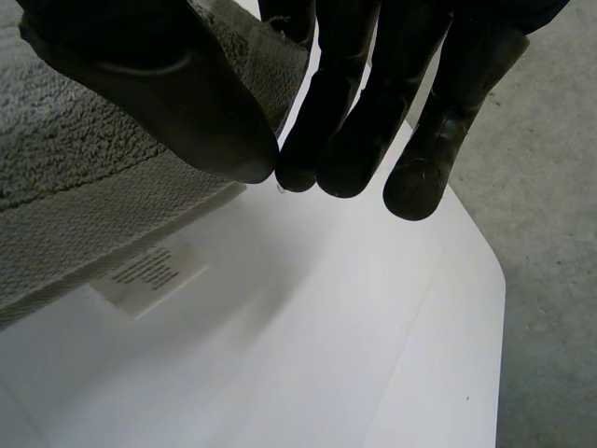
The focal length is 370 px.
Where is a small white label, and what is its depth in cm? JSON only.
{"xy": [140, 284], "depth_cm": 15.3}
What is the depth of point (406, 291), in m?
0.31
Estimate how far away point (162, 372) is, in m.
0.14
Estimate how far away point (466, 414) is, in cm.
29.6
